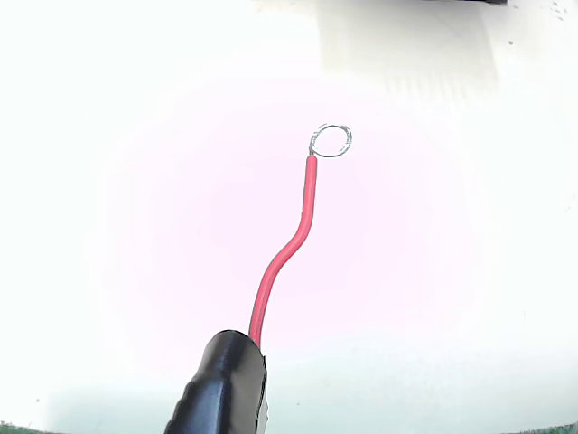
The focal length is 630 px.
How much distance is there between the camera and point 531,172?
0.845 feet

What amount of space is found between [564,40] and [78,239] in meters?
0.259

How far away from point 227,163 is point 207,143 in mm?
14

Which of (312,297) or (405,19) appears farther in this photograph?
(405,19)

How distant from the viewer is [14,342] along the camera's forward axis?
0.775 feet

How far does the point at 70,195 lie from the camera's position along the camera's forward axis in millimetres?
263

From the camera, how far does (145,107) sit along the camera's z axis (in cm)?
28.0

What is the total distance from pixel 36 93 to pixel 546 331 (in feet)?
0.882

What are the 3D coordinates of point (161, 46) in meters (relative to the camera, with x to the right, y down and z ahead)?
(-0.073, -0.087, 0.296)

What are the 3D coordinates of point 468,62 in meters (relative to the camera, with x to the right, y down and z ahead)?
(0.078, -0.075, 0.281)

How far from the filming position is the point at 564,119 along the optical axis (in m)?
0.267

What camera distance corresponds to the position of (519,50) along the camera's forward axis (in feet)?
0.932

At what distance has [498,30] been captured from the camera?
29.0 centimetres

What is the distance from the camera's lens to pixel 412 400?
222mm

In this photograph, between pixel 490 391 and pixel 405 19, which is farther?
pixel 405 19

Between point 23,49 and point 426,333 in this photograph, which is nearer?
point 426,333

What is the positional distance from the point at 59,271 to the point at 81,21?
14.8cm

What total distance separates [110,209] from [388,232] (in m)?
0.118

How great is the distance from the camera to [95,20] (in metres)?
0.310

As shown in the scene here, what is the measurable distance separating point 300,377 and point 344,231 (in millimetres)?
61

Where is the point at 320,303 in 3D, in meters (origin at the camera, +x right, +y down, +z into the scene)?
(0.005, 0.032, 0.238)
